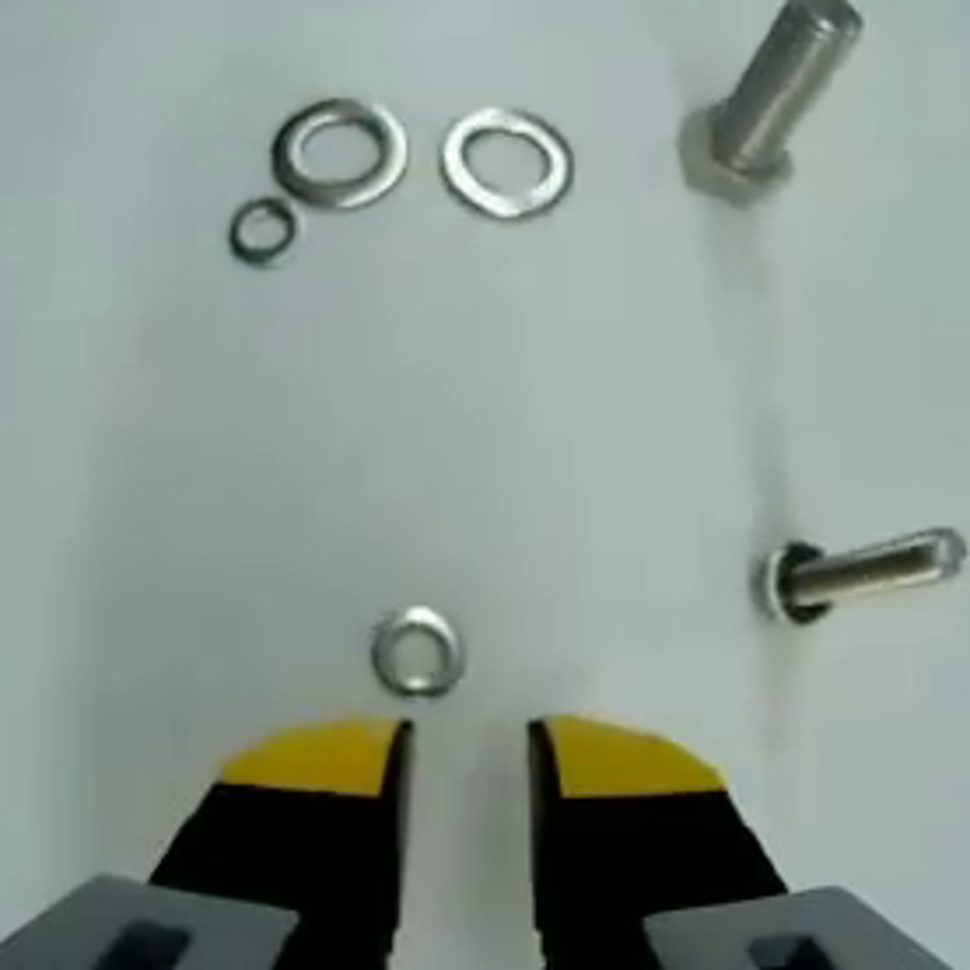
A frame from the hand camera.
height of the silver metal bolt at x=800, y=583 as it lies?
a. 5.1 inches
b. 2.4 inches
b
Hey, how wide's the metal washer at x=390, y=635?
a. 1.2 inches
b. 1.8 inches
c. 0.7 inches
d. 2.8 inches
c
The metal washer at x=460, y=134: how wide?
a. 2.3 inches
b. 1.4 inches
b
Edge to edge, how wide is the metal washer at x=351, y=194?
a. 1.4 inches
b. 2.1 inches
a
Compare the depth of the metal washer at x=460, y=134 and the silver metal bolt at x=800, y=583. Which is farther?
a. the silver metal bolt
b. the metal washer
b
